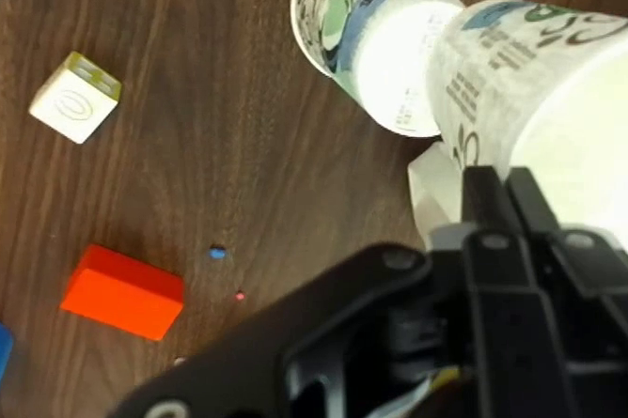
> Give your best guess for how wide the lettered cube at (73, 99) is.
33 millimetres.
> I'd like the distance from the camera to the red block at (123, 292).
393 millimetres.
